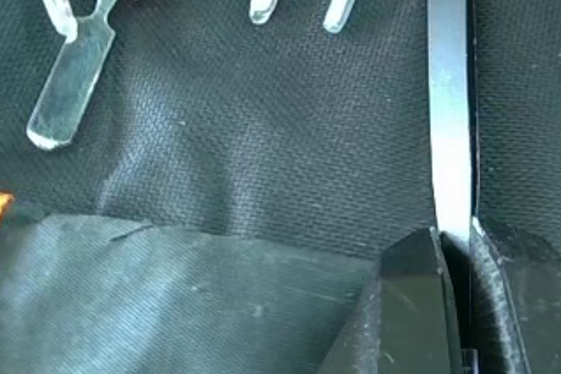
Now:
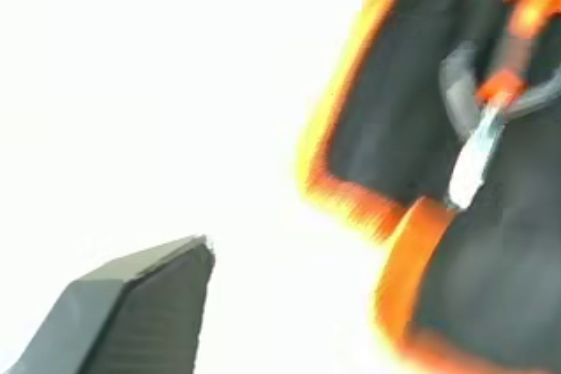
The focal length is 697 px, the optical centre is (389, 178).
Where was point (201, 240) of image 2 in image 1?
out of view
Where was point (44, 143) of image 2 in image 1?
out of view
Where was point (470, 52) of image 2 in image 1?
out of view
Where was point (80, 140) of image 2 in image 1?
out of view
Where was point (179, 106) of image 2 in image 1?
out of view
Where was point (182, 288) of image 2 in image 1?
on the gripper
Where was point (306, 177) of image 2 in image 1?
out of view
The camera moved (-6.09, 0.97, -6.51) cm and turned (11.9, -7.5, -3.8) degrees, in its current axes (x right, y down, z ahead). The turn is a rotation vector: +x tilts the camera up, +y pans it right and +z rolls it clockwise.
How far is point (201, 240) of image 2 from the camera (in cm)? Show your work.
Match in image 1: out of view, so can't triangulate
Estimated depth ≈ 10.4 cm
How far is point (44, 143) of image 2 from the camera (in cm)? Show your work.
Match in image 1: out of view, so can't triangulate
Estimated depth ≈ 22.0 cm
